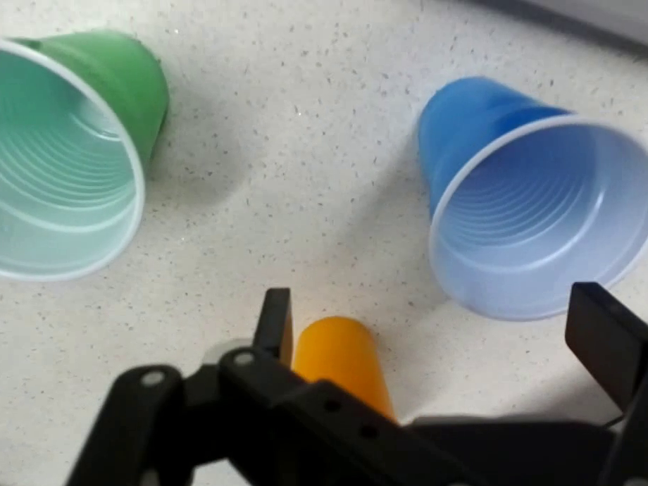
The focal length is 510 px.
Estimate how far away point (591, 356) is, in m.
0.14
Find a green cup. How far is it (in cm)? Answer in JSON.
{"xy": [20, 155], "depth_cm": 23.7}
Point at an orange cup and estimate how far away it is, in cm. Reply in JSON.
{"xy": [343, 359], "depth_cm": 32.8}
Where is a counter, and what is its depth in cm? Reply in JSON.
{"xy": [272, 232], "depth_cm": 33.3}
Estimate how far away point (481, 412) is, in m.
0.43
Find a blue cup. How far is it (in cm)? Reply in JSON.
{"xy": [540, 205], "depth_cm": 26.4}
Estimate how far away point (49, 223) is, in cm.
22.8
